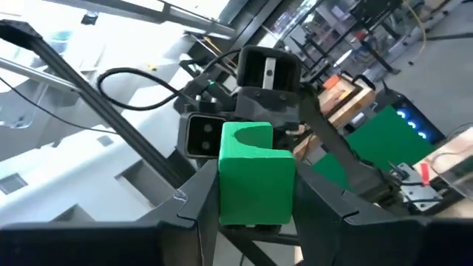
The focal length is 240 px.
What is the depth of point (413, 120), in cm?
169.8
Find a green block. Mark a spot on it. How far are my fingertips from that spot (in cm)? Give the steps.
Where the fingertips would meet: at (258, 171), depth ≈ 10.9 cm
Green block: at (256, 167), depth ≈ 9.4 cm
Forward = object depth − fingertip depth = 9.4 − 10.9 = -1.5 cm
Right of the fingertips ≈ -0.2 cm
Down from the fingertips ≈ -0.4 cm
Distance = √(forward² + right² + down²) = √((-1.5)² + (-0.2)² + (-0.4)²) = 1.6 cm
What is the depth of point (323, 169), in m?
1.433
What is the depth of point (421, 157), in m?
1.317
